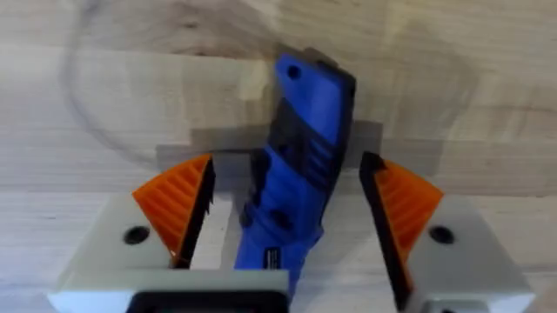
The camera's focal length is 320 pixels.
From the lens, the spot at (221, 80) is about 0.18 m away.
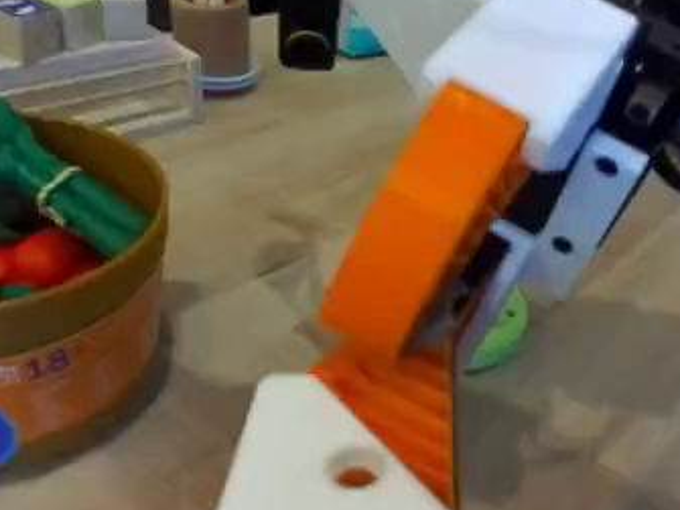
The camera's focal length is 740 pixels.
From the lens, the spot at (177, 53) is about 0.55 m away.
